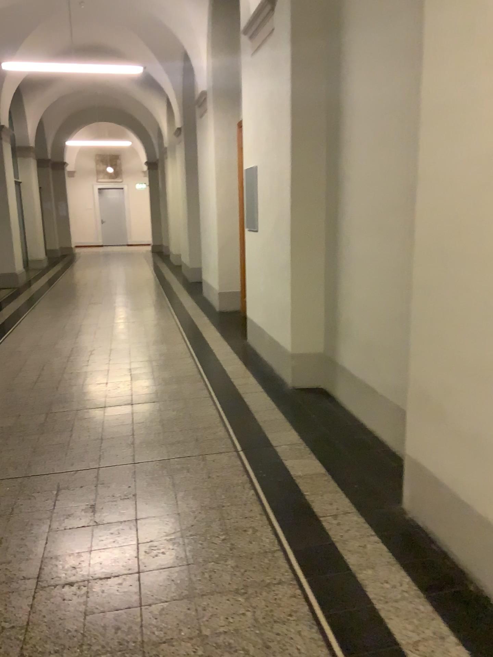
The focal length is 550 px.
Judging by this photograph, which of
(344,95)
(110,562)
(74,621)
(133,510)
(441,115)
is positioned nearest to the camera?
(74,621)

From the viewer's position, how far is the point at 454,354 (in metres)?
2.15

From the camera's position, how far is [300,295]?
14.0ft

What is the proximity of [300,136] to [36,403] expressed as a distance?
2829 mm

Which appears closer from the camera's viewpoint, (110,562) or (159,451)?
(110,562)

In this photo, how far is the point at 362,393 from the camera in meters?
3.69

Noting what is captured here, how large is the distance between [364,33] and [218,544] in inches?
119

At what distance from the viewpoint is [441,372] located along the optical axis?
2266 mm

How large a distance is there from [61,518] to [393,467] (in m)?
1.76

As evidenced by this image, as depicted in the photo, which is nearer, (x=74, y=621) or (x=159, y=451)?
(x=74, y=621)

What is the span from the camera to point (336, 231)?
4129mm

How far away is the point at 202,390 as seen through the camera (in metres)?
4.34

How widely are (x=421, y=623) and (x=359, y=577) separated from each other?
298mm

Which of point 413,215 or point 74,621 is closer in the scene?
point 74,621

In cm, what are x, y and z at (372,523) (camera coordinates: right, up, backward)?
(58, -93, -251)

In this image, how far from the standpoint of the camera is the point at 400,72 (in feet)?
9.54

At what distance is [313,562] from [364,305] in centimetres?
180

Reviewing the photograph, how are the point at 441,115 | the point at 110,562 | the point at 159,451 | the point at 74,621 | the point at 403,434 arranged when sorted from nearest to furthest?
1. the point at 74,621
2. the point at 441,115
3. the point at 110,562
4. the point at 403,434
5. the point at 159,451

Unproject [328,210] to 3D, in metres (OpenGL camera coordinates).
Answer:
(0.64, 0.85, -4.20)

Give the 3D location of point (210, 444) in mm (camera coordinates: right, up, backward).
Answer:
(-217, -764, -3395)

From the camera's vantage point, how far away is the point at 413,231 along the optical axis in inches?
92.5

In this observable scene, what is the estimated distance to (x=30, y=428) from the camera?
370 cm

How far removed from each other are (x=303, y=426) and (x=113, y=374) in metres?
1.92
